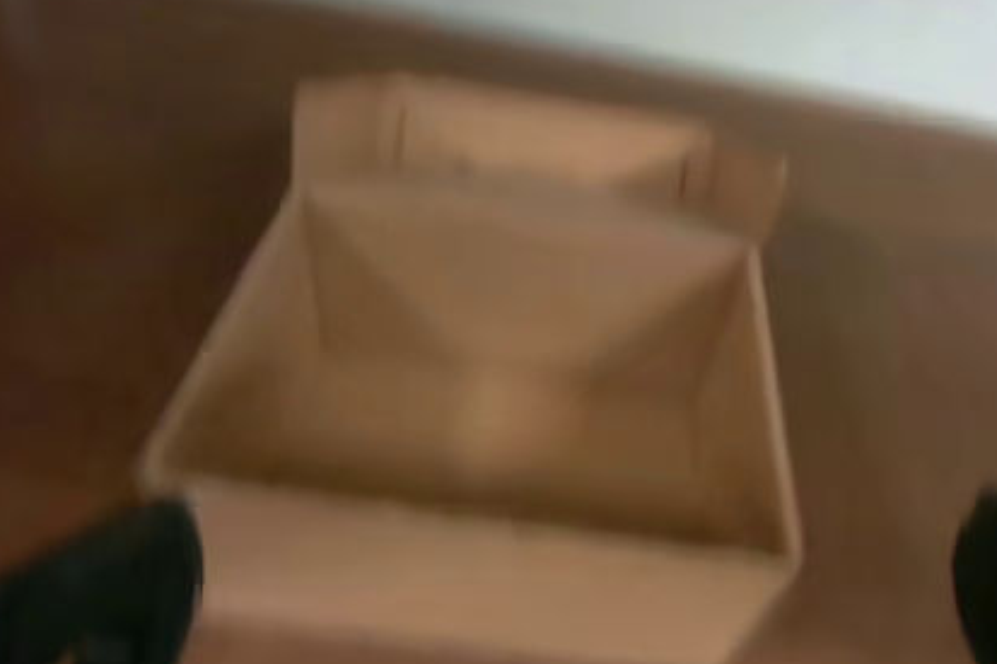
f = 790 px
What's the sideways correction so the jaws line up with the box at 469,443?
Left by 56 mm
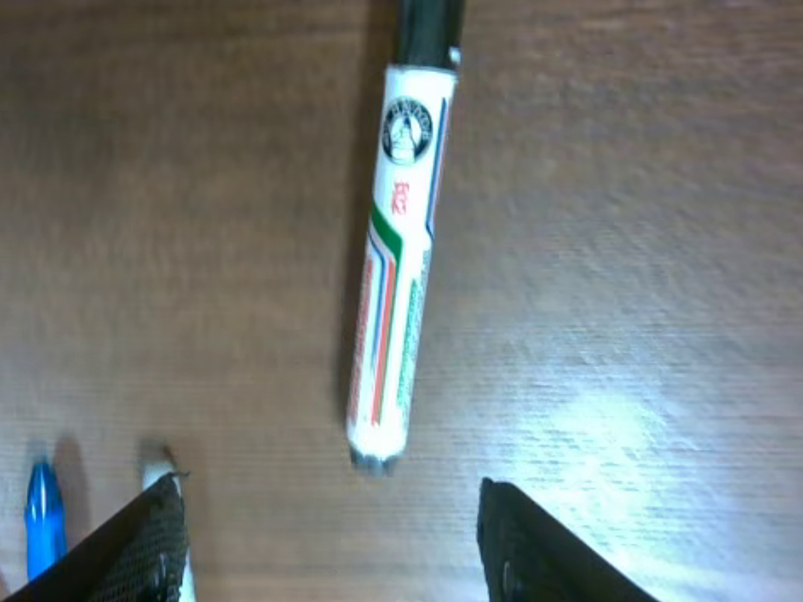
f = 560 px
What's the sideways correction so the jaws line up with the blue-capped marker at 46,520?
Left by 91 mm
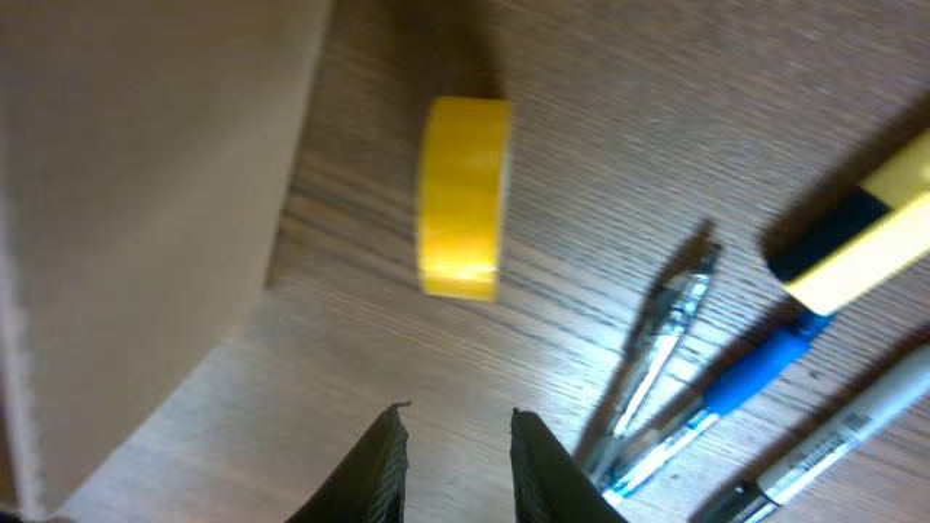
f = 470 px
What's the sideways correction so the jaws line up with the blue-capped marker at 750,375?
Right by 105 mm
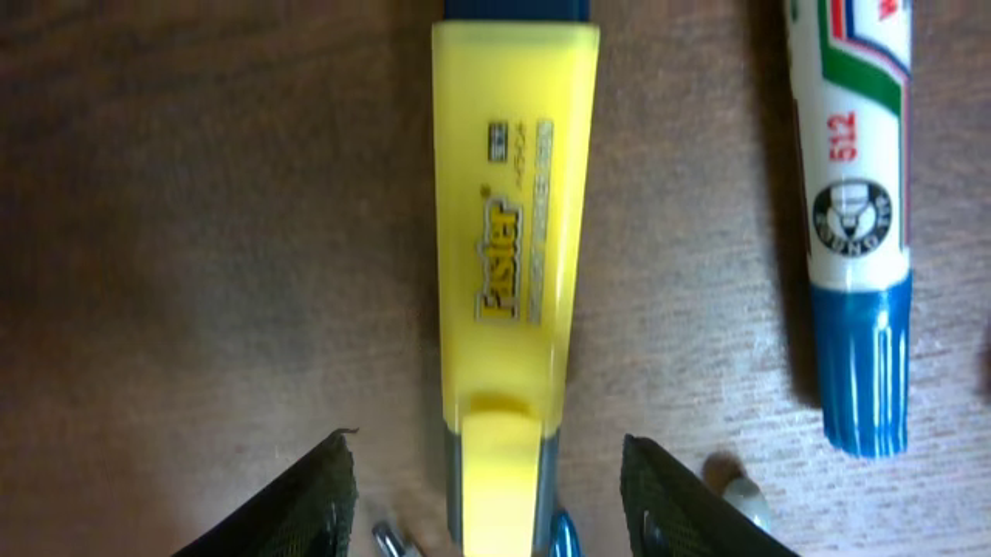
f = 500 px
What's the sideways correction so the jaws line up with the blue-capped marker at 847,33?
Right by 51 mm
